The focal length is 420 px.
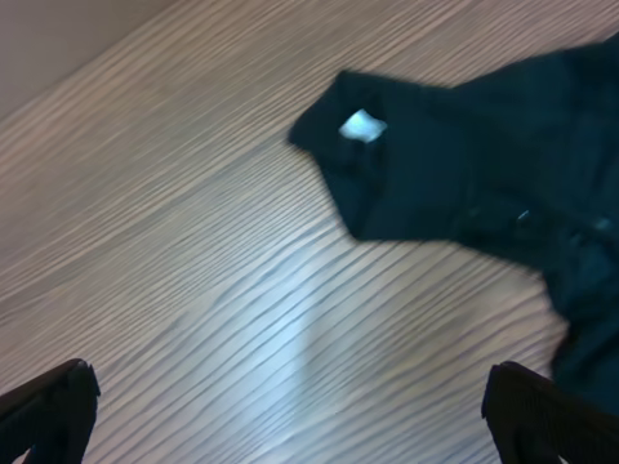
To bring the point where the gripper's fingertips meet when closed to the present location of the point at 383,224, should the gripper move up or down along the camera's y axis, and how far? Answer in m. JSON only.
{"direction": "up", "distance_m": 0.040}

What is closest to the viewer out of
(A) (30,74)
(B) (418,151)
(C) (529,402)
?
(C) (529,402)

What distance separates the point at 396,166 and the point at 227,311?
0.560 ft

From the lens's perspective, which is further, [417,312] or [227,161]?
[227,161]

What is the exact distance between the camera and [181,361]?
1.074 ft

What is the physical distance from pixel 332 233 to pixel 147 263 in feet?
0.51

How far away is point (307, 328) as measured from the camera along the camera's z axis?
0.32 m

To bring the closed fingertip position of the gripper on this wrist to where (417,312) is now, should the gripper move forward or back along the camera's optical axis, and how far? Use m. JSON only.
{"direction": "forward", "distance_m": 0.223}

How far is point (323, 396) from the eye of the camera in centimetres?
31.4

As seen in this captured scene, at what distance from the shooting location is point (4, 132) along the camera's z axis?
1.237 feet

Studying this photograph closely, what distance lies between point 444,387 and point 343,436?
82 mm

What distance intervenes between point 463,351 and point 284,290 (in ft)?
0.46

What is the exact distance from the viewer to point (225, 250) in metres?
0.34

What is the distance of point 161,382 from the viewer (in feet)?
1.07

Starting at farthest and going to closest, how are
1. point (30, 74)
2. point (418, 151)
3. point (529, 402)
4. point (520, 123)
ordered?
point (30, 74), point (520, 123), point (418, 151), point (529, 402)

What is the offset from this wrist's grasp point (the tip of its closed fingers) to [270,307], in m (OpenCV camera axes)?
(-0.027, 0.025, 0.234)

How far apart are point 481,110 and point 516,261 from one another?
120 mm

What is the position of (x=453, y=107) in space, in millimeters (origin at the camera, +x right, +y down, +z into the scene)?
(111, -96, 328)

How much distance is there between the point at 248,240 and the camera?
33.9 centimetres

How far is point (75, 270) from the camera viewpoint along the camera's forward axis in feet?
1.14

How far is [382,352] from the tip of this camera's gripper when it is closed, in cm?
23.5

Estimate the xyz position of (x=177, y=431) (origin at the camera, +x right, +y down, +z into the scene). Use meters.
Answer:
(-0.103, 0.154, 0.318)

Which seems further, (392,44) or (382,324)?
(392,44)

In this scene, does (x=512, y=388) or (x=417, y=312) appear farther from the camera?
(x=417, y=312)

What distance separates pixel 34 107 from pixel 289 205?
10.38 inches

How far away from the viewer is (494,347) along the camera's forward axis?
309mm

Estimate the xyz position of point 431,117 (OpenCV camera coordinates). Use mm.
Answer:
(92, -86, 320)
